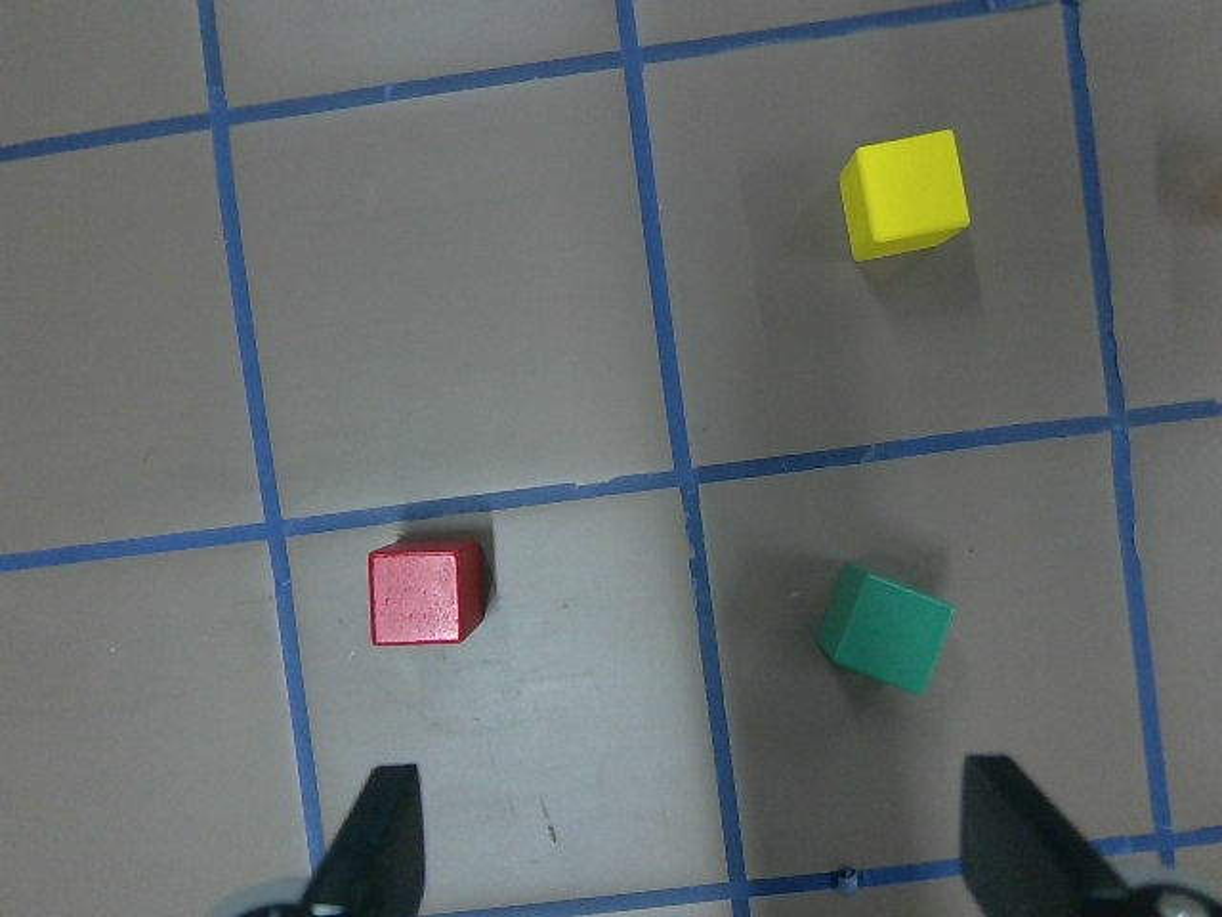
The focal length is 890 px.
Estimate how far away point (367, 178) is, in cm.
50.1
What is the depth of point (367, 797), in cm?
13.3
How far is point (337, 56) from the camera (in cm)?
50.0
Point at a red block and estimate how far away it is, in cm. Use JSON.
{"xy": [426, 583], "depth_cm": 45.5}
